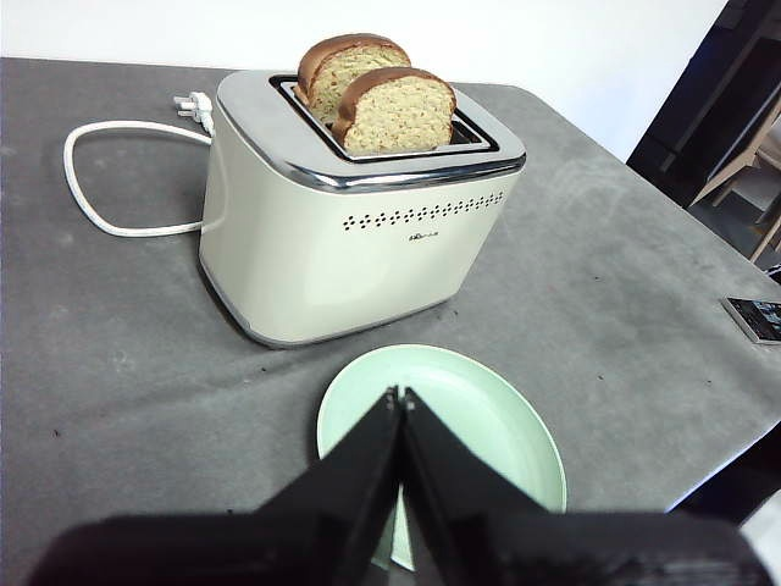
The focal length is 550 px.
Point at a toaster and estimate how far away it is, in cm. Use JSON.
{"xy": [326, 243], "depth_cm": 38.5}
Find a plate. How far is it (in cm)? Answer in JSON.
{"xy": [461, 390], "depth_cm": 48.1}
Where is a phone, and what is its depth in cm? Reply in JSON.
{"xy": [758, 318], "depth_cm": 77.1}
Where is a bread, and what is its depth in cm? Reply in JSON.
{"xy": [394, 109], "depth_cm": 40.2}
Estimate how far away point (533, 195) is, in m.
0.839
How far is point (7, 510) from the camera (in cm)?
32.1
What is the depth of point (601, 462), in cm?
49.2
